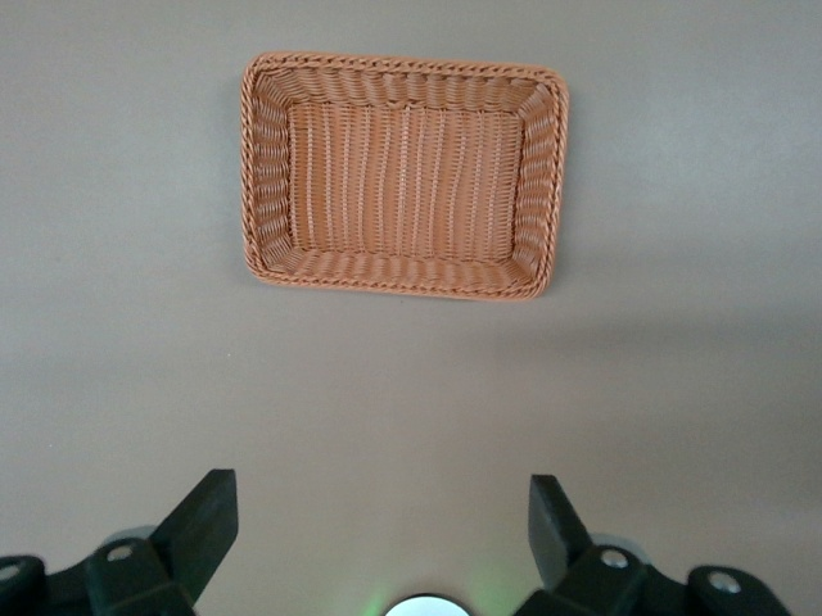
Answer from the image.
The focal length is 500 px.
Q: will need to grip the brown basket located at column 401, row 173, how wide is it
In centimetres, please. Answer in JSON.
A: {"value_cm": 34.3}
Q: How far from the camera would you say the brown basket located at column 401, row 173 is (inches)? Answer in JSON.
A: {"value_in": 23.1}
